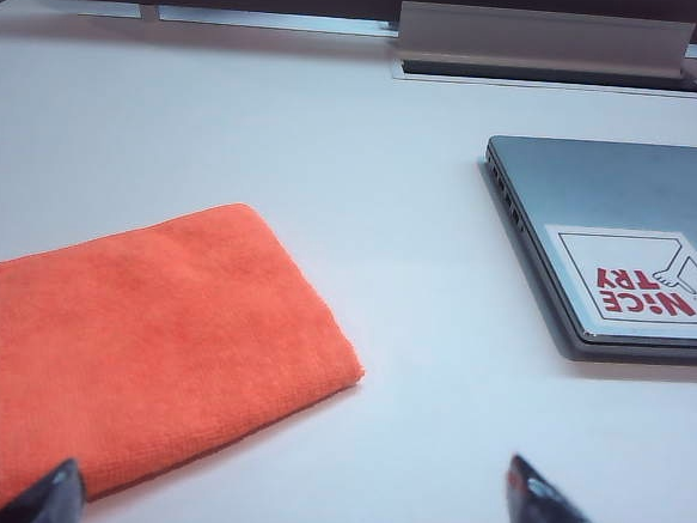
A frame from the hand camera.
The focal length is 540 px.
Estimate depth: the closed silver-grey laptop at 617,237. 34.3 cm
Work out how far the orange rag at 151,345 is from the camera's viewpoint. 25.4 cm
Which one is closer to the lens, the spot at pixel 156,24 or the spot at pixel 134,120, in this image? the spot at pixel 134,120
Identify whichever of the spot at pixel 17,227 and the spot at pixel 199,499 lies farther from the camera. the spot at pixel 17,227
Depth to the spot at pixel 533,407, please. 25.9 cm
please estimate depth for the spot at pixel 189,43 64.9 cm
